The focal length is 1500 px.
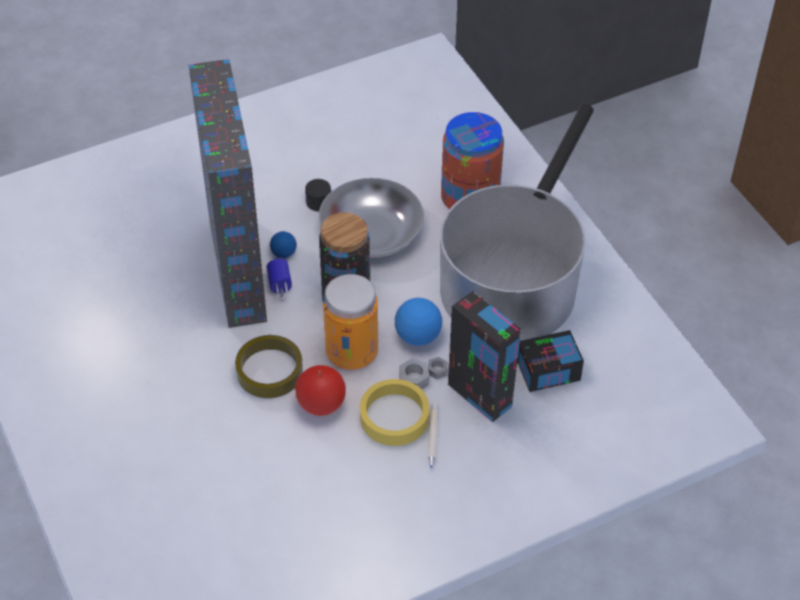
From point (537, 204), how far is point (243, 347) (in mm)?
465

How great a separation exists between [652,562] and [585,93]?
49.72 inches

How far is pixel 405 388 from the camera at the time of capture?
2.019 meters

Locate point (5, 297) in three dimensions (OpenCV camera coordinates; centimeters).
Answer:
(-56.2, -0.4, 214.0)

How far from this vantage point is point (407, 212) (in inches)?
87.83

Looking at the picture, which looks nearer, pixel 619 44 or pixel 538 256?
pixel 538 256

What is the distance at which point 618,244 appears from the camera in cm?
339.2

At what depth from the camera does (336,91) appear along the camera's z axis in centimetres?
242.2

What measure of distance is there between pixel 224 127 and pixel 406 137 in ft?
1.620

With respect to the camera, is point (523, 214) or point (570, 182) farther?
point (570, 182)

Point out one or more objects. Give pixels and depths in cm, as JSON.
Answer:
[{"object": "box", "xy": [229, 191], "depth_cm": 190.1}]

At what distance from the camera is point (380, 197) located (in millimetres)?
2251

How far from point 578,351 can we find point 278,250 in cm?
46.0

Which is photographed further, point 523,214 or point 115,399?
point 523,214

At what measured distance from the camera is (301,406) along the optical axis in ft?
6.524

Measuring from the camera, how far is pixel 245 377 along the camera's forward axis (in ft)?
6.631

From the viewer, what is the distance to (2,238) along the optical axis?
221.3cm

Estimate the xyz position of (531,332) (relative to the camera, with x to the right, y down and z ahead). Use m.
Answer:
(0.182, 0.045, 2.077)
